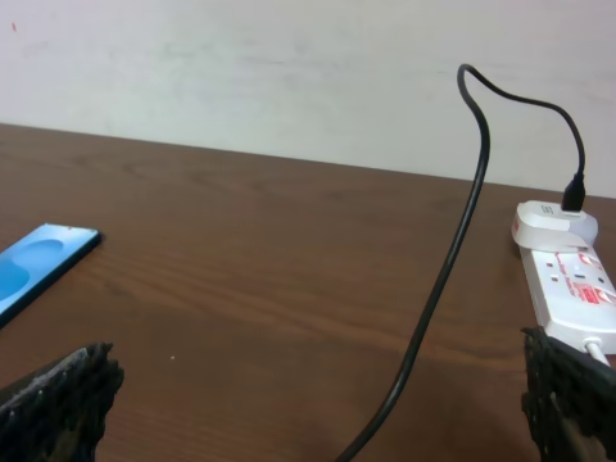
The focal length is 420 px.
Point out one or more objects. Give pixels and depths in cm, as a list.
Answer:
- white socket (573, 277): 35.4 cm

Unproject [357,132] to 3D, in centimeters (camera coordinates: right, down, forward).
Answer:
(7.2, -14.2, 60.3)

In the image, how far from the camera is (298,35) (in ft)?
1.824

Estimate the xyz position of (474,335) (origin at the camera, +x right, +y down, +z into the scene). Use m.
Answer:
(0.133, 0.084, 0.331)

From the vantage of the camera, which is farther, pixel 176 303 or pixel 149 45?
pixel 149 45

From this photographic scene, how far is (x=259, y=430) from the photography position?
0.261 metres

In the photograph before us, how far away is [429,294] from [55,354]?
305mm

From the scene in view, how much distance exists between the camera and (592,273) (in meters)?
0.357

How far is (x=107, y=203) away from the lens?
513 mm

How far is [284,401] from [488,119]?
454mm

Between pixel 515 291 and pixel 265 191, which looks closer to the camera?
pixel 515 291

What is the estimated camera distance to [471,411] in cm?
27.3

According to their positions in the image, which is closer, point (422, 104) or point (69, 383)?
point (69, 383)

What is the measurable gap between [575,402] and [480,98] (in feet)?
1.739

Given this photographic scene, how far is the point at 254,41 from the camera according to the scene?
57.5 centimetres

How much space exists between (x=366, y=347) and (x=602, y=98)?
443 mm

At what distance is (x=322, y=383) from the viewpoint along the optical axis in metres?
0.292

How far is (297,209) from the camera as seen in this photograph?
1.652ft
